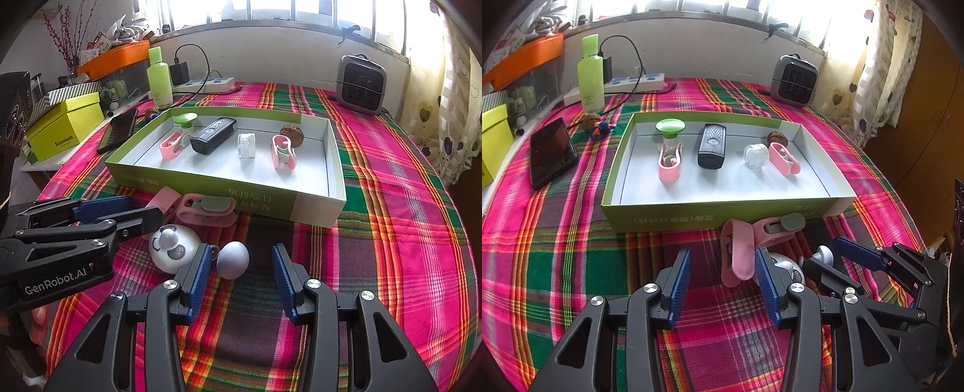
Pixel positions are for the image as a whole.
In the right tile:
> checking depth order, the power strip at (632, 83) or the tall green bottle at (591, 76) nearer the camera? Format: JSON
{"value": "tall green bottle"}
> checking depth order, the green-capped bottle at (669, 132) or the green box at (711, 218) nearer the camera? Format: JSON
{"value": "green box"}
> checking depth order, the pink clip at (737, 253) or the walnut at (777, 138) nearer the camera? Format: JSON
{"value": "pink clip"}
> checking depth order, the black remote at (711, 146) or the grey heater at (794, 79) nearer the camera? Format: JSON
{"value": "black remote"}
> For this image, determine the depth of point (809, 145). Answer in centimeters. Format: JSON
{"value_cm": 23.8}
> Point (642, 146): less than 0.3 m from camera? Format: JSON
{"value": true}
